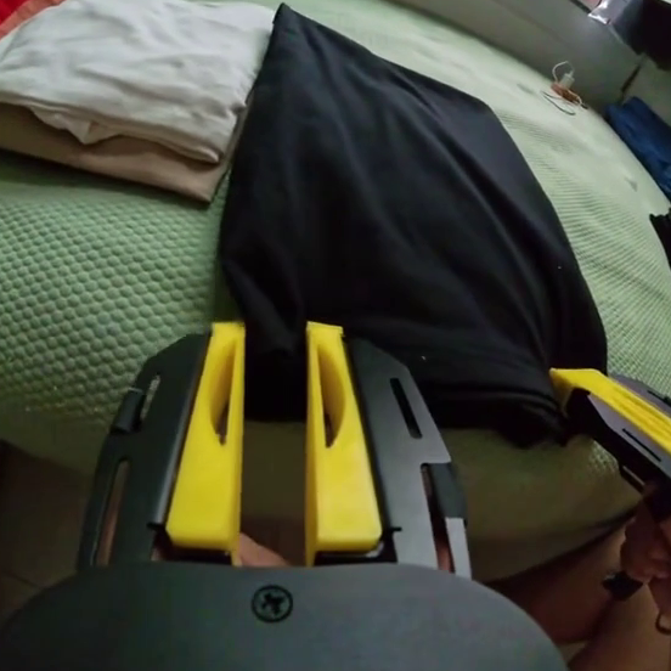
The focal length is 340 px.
Q: between point [533, 111] and point [503, 302] which is further from camera
A: Point [533, 111].
Q: Estimate the distance from the camera to point [50, 321]. Report lengths in cm.
A: 16.0 centimeters.
Q: How far does point [486, 214] lie from the point of view of this shot? Report lengths in cm.
A: 28.3 centimeters.
Q: Camera distance of point [123, 94]? Report lengths in cm.
A: 19.5 centimeters.
